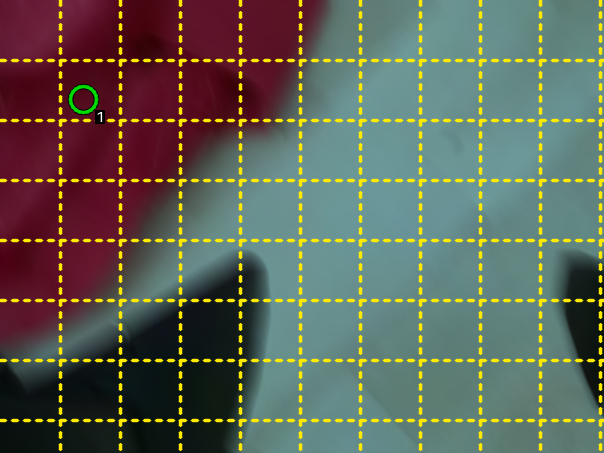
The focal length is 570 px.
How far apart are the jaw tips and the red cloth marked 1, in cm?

21.9 centimetres

